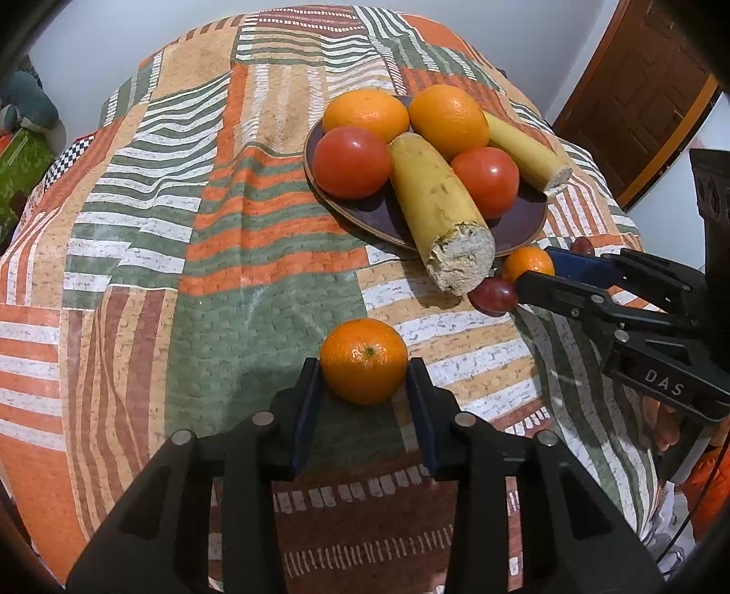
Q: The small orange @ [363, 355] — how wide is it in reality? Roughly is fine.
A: 4 cm
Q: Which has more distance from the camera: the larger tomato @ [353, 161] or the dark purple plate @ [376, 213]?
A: the dark purple plate
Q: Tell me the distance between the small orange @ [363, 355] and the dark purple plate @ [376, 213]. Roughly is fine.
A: 9 cm
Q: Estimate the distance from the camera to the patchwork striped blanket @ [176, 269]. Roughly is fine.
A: 14 cm
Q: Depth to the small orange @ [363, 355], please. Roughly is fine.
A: 11 cm
